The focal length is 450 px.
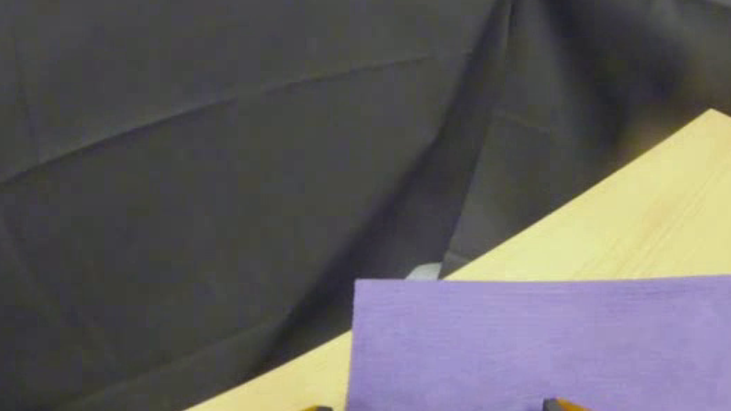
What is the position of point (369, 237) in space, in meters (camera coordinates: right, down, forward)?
(0.007, 0.073, 0.889)

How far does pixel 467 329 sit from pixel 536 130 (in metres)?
0.819

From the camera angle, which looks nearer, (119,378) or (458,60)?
(119,378)

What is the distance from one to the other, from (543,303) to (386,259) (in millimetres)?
763

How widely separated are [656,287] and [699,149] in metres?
0.306

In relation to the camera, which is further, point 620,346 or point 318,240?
point 318,240

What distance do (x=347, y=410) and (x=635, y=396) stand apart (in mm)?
124

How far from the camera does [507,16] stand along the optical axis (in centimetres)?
81.4

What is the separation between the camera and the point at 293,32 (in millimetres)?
582

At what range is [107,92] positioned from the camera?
18.38 inches

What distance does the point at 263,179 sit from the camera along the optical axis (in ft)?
2.206

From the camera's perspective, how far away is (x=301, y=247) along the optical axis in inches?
30.92

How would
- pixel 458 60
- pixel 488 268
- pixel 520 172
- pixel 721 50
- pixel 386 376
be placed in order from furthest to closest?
pixel 520 172
pixel 458 60
pixel 721 50
pixel 488 268
pixel 386 376

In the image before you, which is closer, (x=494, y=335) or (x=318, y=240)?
(x=494, y=335)

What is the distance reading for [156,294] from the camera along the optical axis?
62.9 centimetres

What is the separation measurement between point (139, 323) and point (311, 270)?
340 mm

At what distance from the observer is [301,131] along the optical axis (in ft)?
2.206

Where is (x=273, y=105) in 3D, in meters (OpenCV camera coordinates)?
(-0.136, -0.163, 0.622)

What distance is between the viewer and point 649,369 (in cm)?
16.1

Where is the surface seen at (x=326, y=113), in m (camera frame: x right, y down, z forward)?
(-0.064, -0.163, 0.686)

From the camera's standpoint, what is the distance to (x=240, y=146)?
62.1cm

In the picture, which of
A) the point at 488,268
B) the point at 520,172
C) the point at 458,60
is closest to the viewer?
the point at 488,268

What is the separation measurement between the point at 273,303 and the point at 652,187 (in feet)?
2.223
